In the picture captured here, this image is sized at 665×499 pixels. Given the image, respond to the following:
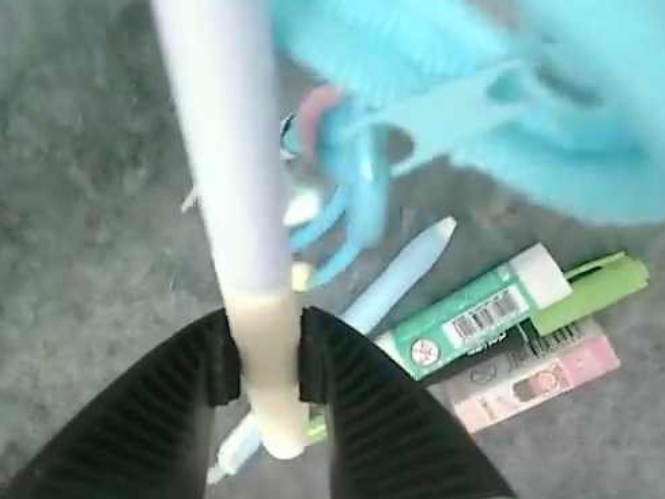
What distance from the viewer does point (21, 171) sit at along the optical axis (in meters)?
0.20

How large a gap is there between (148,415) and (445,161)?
0.433 ft

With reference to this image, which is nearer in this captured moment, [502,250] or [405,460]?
[405,460]

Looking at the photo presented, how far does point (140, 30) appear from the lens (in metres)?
0.18

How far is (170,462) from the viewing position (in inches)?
3.47

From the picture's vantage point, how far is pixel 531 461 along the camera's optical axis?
25.8 centimetres

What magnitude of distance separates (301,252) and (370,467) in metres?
0.13

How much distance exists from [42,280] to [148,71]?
0.282 feet

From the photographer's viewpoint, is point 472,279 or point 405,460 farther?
point 472,279

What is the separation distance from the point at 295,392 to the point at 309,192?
83mm

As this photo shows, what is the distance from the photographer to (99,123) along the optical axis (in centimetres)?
18.9

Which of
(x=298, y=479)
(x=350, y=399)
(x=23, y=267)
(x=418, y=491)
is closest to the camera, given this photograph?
(x=418, y=491)

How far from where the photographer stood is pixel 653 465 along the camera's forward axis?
0.26 metres

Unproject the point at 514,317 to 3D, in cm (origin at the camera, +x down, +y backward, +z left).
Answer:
(2.2, -20.5, -6.0)

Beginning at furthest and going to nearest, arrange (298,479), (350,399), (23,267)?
1. (298,479)
2. (23,267)
3. (350,399)

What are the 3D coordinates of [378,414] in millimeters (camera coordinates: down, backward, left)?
(27, -101, -7)

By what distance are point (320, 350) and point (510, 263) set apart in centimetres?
10.8

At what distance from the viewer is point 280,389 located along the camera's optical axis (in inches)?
5.21

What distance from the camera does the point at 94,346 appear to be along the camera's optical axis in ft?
0.75

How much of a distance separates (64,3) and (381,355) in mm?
137

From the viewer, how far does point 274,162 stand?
10.4 centimetres

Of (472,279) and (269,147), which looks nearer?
(269,147)

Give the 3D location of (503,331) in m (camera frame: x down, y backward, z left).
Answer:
(0.028, -0.211, -0.058)
